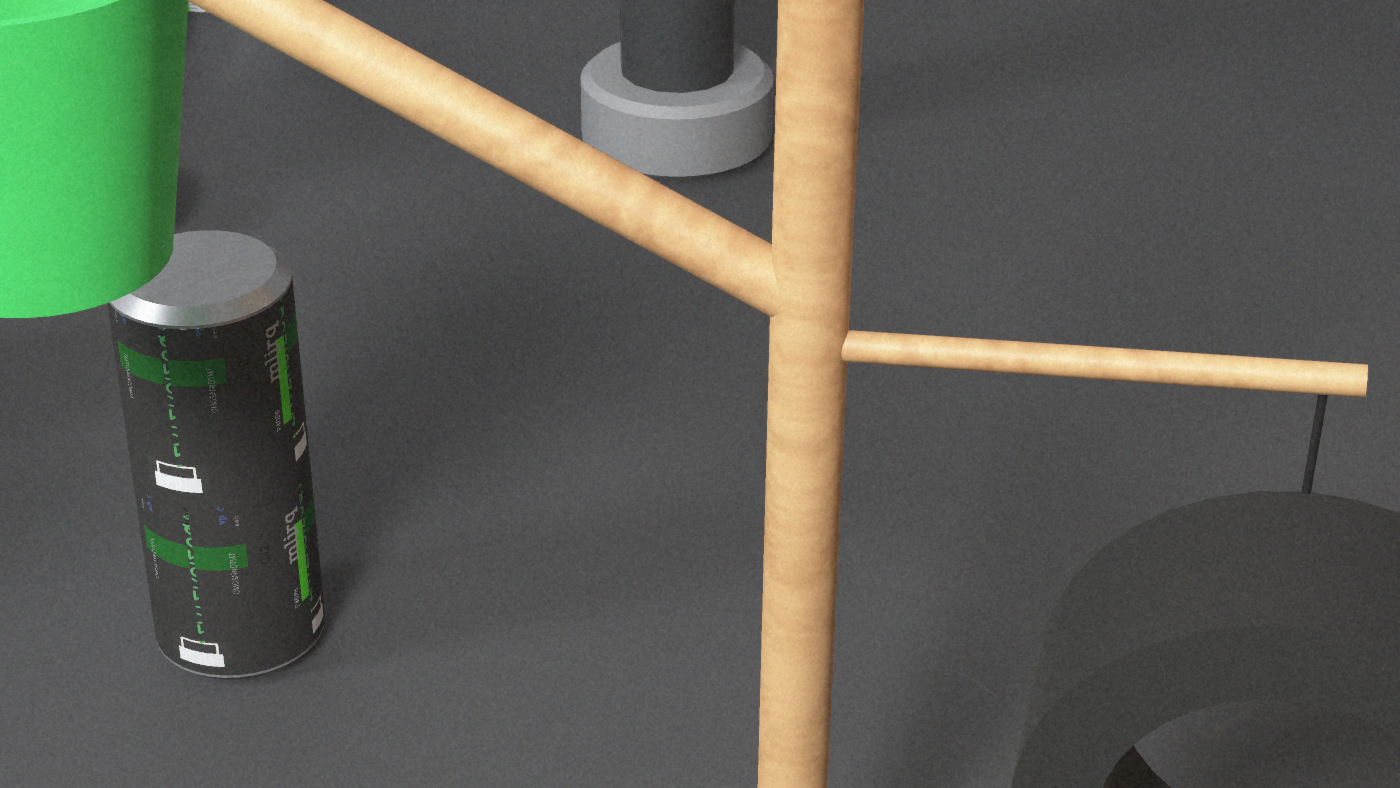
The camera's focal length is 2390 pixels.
Quick check: width of the can at (221,456)? I need it in centimeters. Reply in plain English.

Edge to edge, the can at (221,456) spans 5.2cm.

How far away does the can at (221,456) sit from the point where this was shot? I need it in centimeters. Reply in plain English.

The distance from the camera to the can at (221,456) is 69.5cm.

what length is the can at (221,456)
I need it in centimeters. Reply in plain English.

Physically, the can at (221,456) is about 13.9cm in length.

